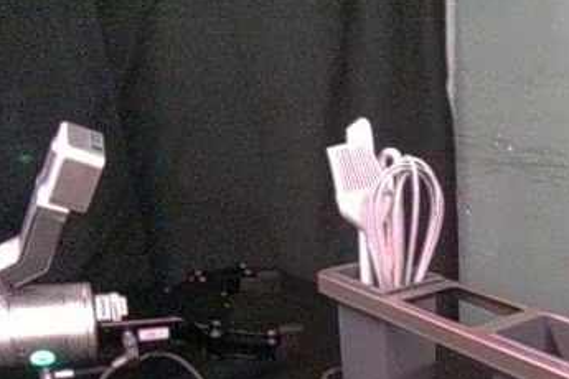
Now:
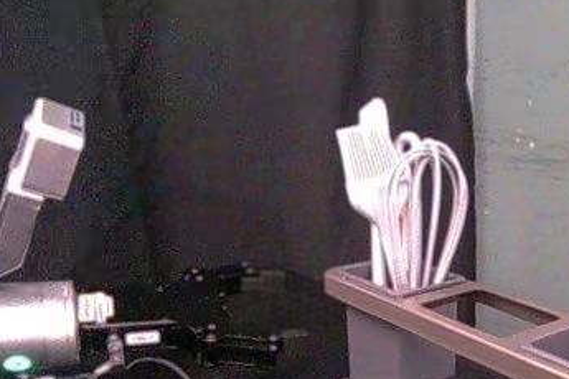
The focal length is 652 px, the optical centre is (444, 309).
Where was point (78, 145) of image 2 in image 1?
[99, 164]
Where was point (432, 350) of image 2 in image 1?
[415, 340]
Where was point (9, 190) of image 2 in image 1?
[38, 203]
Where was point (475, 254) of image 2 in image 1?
[458, 253]
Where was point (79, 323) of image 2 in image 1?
[97, 321]
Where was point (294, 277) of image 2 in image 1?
[289, 277]
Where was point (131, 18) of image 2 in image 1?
[129, 34]
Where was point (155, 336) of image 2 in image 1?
[165, 333]
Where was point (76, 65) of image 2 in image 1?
[78, 79]
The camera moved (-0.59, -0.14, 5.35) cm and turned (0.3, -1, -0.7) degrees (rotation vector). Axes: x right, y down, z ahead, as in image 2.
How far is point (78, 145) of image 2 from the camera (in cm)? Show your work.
In image 1: (99, 164)
Lens distortion: small
Without the rotation = (99, 164) rotated by (-0.3, 1, 0.7) degrees = (116, 165)
Shift in x = 116 - 78 = 38 px
Pixels from centre = 116 - 444 = -328 px
Depth = (focal length × move right - pixels from centre × move ahead) / shift = (652 × (-0.59) - (-328) × 5.35) / 38 = (-384.68 - (-1754.8)) / 38 = 1370.12 / 38 = 36.1 cm
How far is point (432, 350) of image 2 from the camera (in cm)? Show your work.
In image 1: (415, 340)
Lens distortion: small
Without the rotation = (415, 340) rotated by (-0.3, 1, 0.7) degrees = (426, 343)
Shift in y = 343 - 350 = -7 px, too small to triangulate
Depth by eye ≈ 38.2 cm
